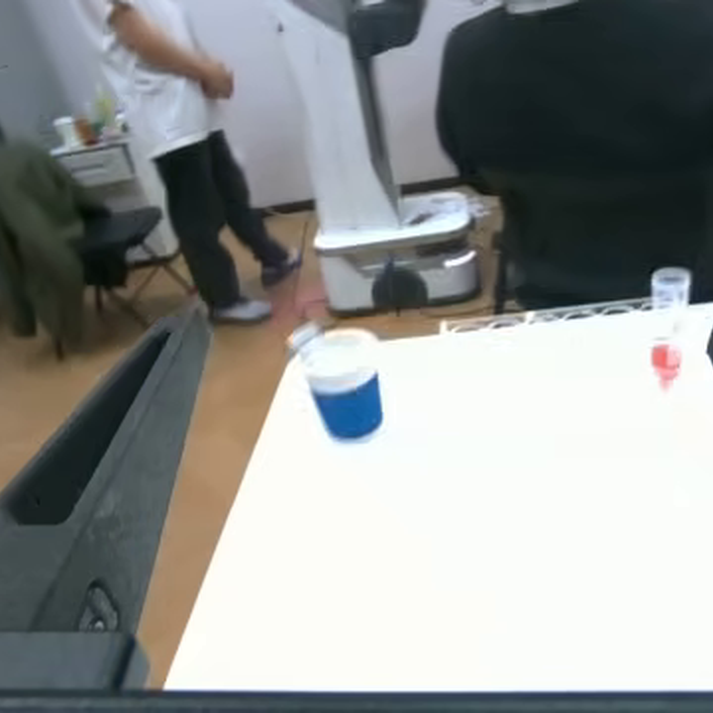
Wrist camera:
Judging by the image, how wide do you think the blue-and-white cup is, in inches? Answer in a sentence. The real width of the blue-and-white cup is roughly 2.5 inches.
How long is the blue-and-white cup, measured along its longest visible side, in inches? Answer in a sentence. Judging from the image, the blue-and-white cup is about 4.1 inches long.
